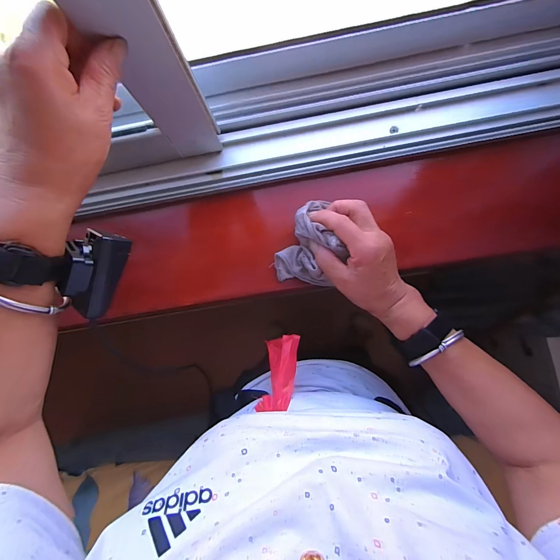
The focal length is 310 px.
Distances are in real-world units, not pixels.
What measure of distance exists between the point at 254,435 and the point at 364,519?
9.7cm

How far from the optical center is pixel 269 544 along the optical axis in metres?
0.186

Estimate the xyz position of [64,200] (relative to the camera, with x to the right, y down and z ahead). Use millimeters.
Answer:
(-144, -53, 210)

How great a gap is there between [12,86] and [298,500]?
0.993ft

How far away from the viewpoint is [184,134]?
35.1 centimetres

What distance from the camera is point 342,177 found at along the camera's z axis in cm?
77.1

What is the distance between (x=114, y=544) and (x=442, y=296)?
122.9cm

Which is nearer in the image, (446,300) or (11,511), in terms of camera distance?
(11,511)

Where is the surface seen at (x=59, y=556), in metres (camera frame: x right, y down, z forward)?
(-0.144, 0.180, 0.205)

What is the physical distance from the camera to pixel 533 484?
0.866ft

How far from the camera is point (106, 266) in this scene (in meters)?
0.253

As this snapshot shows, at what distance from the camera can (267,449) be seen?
24.6cm

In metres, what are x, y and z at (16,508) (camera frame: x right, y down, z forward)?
(-0.169, 0.147, 0.202)

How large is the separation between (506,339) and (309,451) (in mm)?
1051

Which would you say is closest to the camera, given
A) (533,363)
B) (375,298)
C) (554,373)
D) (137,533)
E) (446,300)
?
(137,533)

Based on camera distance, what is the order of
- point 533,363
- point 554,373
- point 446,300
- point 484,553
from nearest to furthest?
point 484,553
point 554,373
point 533,363
point 446,300

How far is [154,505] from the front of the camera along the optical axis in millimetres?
219

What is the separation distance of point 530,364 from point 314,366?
86.7cm

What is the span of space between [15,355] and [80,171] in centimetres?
13.7

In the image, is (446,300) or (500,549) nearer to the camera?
(500,549)

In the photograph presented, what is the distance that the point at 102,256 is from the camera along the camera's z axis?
24.8 centimetres

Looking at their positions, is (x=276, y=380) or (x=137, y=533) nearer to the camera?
(x=137, y=533)

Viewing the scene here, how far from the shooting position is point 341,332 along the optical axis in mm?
1377
